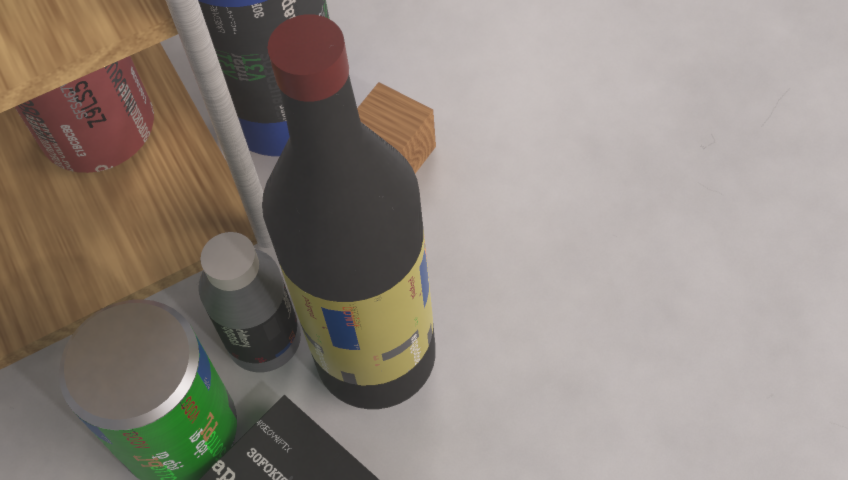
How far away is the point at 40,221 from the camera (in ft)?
2.404

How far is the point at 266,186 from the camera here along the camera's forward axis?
524 mm

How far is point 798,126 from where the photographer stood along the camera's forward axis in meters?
0.754

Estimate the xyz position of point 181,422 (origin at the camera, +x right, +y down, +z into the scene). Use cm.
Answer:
(-12.8, 9.7, 58.1)

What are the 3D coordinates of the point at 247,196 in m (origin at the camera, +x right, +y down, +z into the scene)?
(-0.108, -0.027, 0.672)

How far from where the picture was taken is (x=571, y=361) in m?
0.679

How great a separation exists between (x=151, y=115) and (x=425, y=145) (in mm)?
191

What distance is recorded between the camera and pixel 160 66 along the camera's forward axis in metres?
0.792

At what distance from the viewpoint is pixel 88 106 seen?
68.7 centimetres

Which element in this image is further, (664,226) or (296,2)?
(664,226)

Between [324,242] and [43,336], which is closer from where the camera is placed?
[324,242]

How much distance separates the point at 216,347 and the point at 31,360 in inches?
4.66

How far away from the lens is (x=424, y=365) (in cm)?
65.5

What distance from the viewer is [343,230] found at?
495 mm

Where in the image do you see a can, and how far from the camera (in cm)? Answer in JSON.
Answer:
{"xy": [148, 391], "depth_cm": 56.4}

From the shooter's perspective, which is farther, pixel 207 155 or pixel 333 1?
pixel 333 1

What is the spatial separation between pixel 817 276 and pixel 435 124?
274 mm
